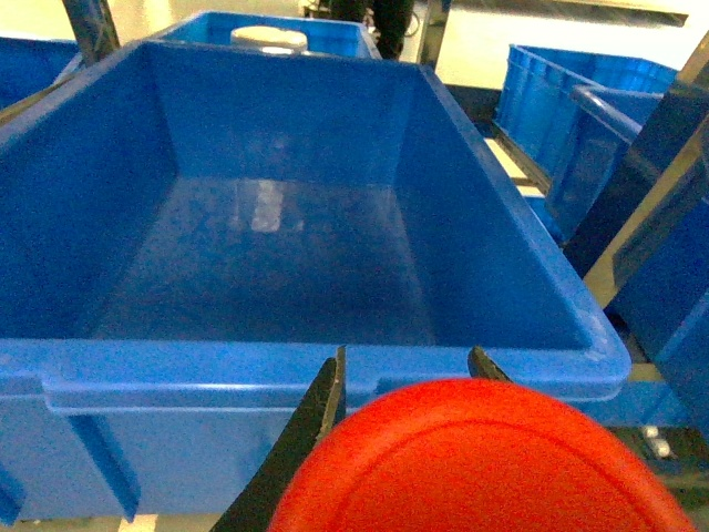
Question: Which is closer to the camera if you compare the red button @ (486, 466) and the big blue crate @ (283, 371)?
Answer: the red button

Question: The surface at (453, 113) is how far from the camera? Roughly is fine.
Answer: 17 inches

Question: Work out how far the surface at (379, 415) is from the camera's viewpoint. Roughly is fine.
Answer: 3 inches

Question: From the camera's point of view, is the surface at (592, 361) or the surface at (279, 149) farther away?
Answer: the surface at (279, 149)

Question: Work out how far the surface at (171, 369) is from the camera's viewpoint. Roughly is fine.
Answer: 6 inches

Question: Range to the surface at (372, 377)? Roughly is fine.
Answer: 7 inches

Question: 1.1 inches: is the surface at (540, 479) farther than that from the camera? True or false?
Answer: true

Question: how far apart the big blue crate @ (283, 371) and the red button @ (486, 466)
Roughly is fine.
Answer: 4 inches

